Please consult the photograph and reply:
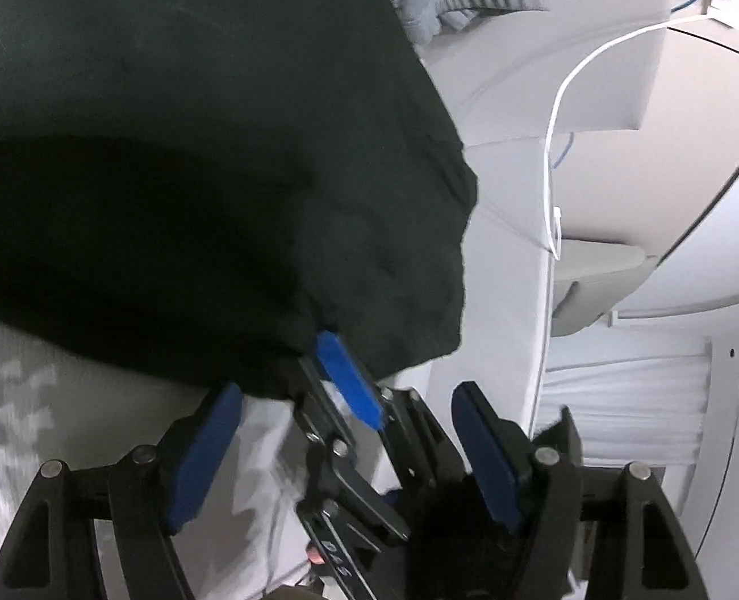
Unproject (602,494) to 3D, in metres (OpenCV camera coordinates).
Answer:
(0.059, 0.048, 0.063)

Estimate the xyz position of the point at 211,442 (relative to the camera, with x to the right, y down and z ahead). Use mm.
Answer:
(-42, 38, 81)

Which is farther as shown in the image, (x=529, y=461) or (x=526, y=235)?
(x=526, y=235)

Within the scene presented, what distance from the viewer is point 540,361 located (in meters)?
0.496

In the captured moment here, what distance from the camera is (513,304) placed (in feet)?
1.769

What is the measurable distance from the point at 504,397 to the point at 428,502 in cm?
42.6

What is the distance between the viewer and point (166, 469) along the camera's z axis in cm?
6.0

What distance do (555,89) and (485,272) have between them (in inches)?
13.04

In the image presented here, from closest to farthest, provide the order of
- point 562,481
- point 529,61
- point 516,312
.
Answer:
point 562,481 → point 529,61 → point 516,312

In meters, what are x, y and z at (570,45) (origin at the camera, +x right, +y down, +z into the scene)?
(0.280, -0.345, 0.321)

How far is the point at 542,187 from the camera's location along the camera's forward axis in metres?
0.569

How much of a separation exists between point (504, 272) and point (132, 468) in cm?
58.2

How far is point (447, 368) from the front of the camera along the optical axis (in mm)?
556

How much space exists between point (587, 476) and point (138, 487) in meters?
0.106

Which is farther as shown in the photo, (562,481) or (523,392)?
(523,392)

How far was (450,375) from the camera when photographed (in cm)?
55.1

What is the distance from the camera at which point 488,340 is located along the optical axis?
540 mm

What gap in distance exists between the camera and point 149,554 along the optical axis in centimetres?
3.9

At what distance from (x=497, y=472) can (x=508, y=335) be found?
0.489 meters

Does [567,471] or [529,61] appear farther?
[529,61]

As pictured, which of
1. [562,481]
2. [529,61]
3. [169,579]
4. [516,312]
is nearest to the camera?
[169,579]

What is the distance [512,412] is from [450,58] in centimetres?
55.9

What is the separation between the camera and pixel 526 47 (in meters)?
0.361
